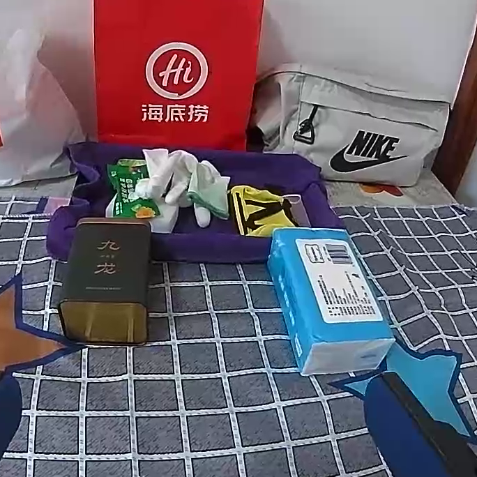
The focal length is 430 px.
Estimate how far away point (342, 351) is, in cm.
36.6
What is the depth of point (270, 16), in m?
0.619
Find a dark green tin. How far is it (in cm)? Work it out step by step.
Position in the image: (104, 280)
Edge pixels: (64, 279), (149, 283)
Size in the image = sqrt((149 - 64)^2 + (283 - 279)^2) = 85 px
Actual size: about 7.7 cm
Distance from the camera = focal length * actual size / size in the image = 430 * 7.7 / 85 = 39.0 cm
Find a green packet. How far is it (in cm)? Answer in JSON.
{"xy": [127, 197], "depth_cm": 51.5}
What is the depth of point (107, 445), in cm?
31.9
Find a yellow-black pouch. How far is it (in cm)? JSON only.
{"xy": [260, 210], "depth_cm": 53.5}
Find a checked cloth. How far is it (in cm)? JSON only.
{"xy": [201, 434], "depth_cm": 33.6}
